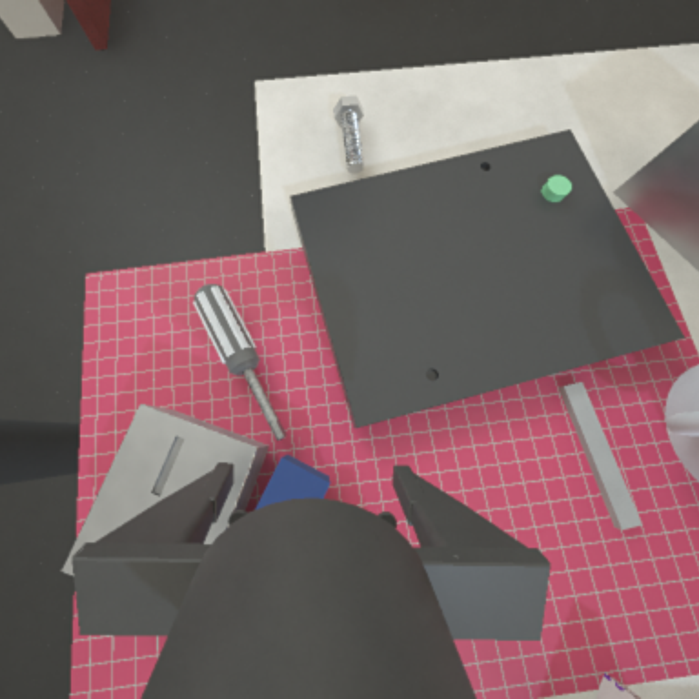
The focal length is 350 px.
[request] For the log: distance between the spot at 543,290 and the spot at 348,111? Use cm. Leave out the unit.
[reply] 18
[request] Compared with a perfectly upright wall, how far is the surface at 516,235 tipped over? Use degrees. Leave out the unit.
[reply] 90
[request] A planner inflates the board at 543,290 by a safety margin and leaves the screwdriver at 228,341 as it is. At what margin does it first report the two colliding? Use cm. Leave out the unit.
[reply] 4
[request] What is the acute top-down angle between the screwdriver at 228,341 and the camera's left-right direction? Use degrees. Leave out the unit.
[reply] 60
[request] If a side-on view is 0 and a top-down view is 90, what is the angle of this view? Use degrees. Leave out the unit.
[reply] 75
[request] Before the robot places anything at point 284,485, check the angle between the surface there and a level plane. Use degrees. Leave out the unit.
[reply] 0
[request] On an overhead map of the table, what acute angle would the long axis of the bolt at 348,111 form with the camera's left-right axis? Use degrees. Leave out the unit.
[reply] 84
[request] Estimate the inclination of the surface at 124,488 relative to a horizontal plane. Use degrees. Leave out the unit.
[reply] 0
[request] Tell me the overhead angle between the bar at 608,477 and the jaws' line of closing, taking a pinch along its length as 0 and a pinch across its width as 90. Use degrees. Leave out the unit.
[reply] 76
